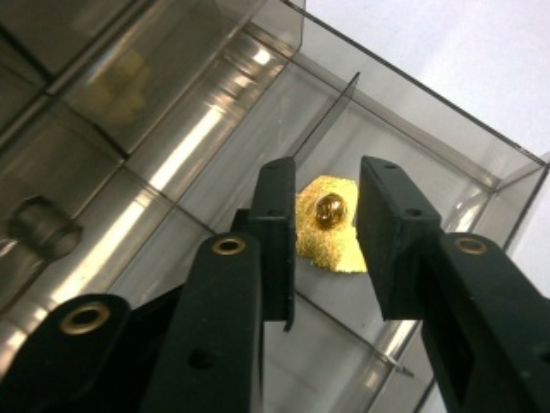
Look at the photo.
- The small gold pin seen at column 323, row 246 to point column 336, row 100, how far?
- Approx. 61 mm.
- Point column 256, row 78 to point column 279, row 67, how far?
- Approx. 10 mm.
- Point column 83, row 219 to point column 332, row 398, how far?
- Approx. 104 mm.
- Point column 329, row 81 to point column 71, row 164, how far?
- Approx. 103 mm.
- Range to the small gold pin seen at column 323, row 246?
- Approx. 125 mm.
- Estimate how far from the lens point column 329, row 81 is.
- Approx. 150 mm.
